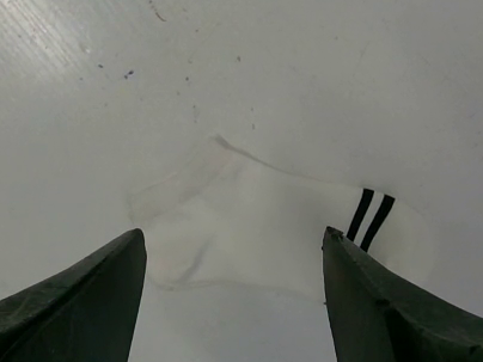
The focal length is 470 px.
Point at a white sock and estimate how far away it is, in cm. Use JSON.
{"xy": [230, 219], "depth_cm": 29.2}
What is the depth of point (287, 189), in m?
0.29
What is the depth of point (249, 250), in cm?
29.9
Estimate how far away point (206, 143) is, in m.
0.28
